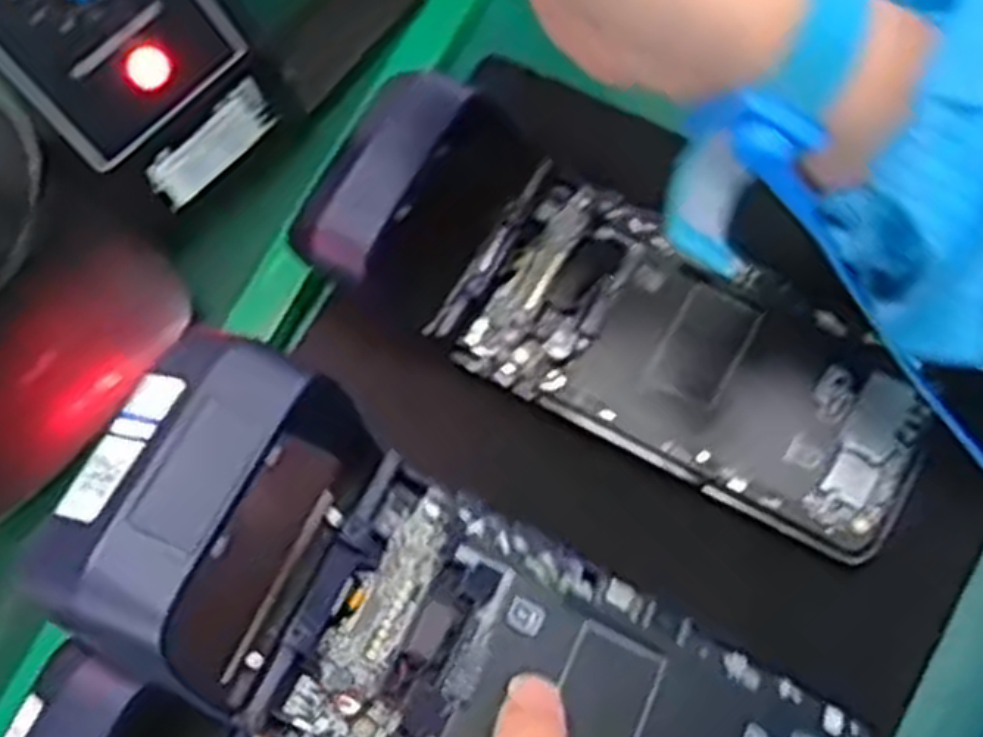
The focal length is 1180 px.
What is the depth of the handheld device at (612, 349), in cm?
39.5
